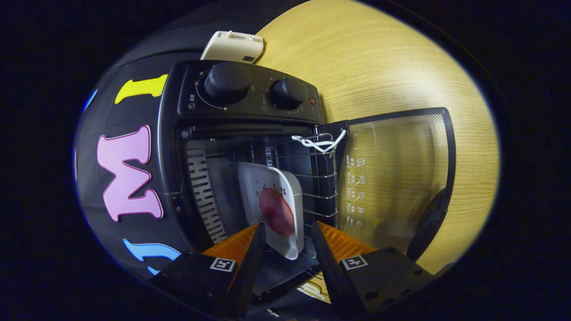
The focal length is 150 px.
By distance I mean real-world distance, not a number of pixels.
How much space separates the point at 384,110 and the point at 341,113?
62 millimetres

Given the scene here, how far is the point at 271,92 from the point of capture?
0.398ft

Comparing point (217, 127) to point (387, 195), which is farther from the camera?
point (387, 195)

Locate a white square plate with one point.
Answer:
(274, 183)

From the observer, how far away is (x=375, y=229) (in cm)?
17.2

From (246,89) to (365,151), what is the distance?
0.516ft

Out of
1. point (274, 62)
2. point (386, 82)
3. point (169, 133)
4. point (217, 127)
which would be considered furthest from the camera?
point (274, 62)

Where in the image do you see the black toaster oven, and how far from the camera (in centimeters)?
(243, 95), 9.9 centimeters

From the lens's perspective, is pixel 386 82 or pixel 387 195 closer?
pixel 386 82

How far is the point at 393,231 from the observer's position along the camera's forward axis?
0.150 meters

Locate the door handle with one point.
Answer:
[430, 222]

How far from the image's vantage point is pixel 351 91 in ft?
0.519

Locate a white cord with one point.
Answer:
[318,146]

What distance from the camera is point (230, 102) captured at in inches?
3.76

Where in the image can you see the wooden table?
[379, 67]

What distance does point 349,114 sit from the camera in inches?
6.80

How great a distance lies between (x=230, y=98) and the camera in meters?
0.091

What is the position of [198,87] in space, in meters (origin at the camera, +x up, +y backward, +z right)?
(0.066, -0.076, -0.067)

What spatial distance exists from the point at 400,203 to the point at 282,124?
0.182 m

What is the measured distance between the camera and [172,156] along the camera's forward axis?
7.8 centimetres

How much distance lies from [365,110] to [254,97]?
13.4 centimetres

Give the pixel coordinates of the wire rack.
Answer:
(318,178)

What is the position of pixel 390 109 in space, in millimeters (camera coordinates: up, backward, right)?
(78, -130, 120)
